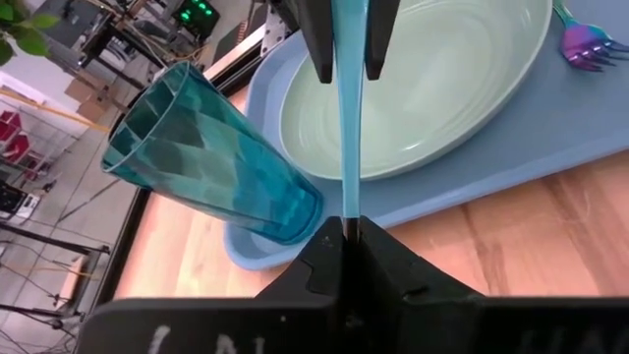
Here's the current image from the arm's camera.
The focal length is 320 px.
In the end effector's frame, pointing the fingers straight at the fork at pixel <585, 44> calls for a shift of 16.6 cm to the right and 6.8 cm up.
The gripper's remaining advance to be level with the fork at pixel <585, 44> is 13.0 cm.
